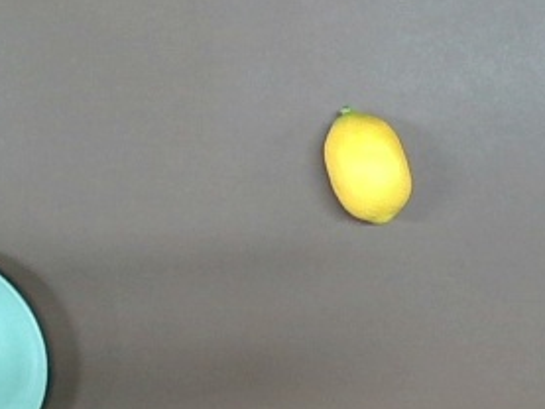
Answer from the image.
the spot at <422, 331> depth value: 620 mm
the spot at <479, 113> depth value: 598 mm
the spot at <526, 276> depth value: 604 mm
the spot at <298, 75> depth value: 614 mm
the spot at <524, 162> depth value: 596 mm
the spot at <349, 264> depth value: 623 mm
